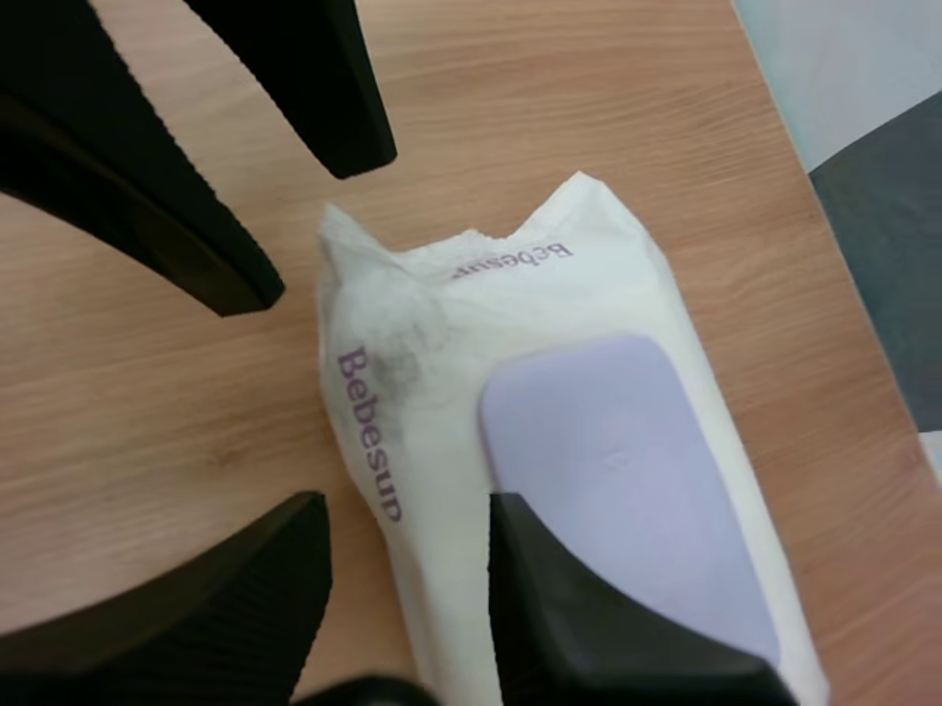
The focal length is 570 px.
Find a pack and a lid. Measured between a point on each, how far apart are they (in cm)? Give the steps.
Pack: at (427, 368), depth ≈ 16.1 cm
Lid: at (626, 471), depth ≈ 16.4 cm
Difference across the image ≈ 6.4 cm
Depth difference = 16.4 - 16.1 = 0.3 cm
Total distance = sqrt(difference across the image^2 + depth difference^2) = sqrt(6.4^2 + 0.3^2) = 6.4 cm
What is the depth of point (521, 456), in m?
0.156
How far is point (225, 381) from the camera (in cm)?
21.0
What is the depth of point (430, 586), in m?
0.151
